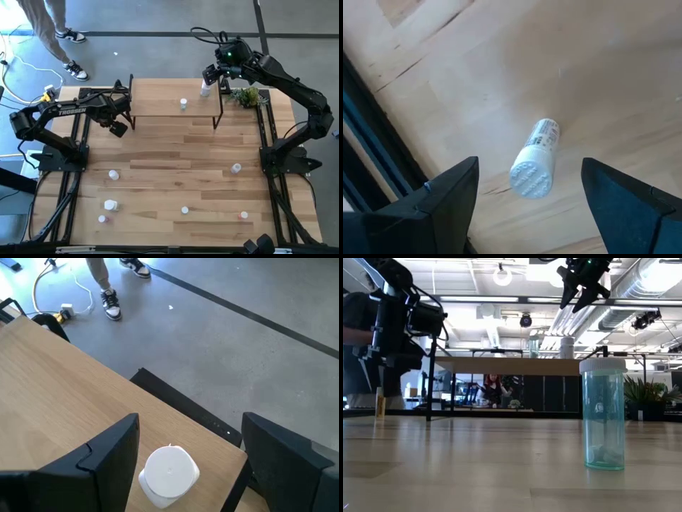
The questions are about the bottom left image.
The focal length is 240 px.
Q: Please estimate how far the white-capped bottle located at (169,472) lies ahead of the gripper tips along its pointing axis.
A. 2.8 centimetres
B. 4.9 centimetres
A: B
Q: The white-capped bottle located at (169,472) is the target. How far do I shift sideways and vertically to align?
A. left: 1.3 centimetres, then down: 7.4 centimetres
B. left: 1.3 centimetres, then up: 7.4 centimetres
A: A
